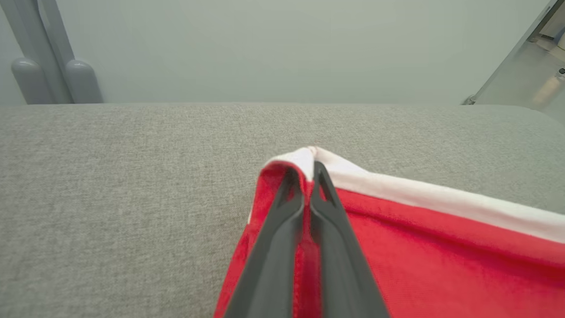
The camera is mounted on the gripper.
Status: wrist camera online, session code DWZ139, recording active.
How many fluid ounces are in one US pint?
16 fluid ounces
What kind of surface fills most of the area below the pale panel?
It is a flat, grey surface with a speckled, fabric-like texture.
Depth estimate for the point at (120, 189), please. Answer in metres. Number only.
0.136
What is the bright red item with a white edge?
A piece of cloth
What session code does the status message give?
DWZ139
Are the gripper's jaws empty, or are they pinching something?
Pinching something
